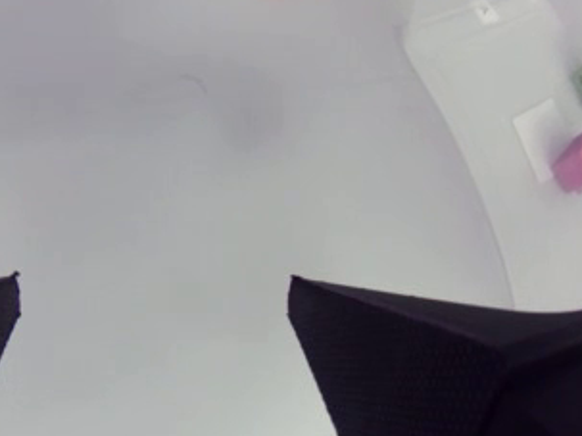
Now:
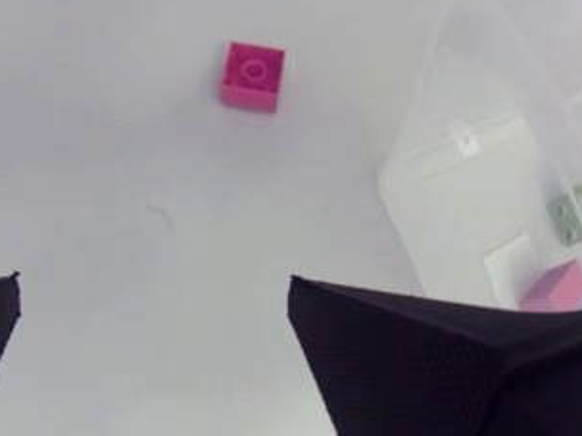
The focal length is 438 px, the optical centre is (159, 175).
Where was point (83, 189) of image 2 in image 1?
[116, 66]
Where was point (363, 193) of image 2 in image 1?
[390, 53]
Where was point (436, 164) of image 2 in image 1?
[458, 28]
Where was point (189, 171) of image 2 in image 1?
[218, 40]
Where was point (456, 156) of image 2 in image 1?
[476, 22]
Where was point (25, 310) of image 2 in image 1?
[66, 188]
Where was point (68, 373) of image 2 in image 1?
[112, 247]
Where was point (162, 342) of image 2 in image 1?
[205, 205]
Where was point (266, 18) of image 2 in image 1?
out of view
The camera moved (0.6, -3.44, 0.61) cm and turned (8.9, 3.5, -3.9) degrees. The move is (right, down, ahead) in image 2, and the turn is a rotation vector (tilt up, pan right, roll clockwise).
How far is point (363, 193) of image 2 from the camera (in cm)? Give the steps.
Match in image 1: (390, 53)
Lens distortion: too large to triangulate
Depth by eye ≈ 21.8 cm
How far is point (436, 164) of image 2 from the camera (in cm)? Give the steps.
Match in image 1: (458, 28)
Lens distortion: too large to triangulate
Depth by eye ≈ 21.5 cm
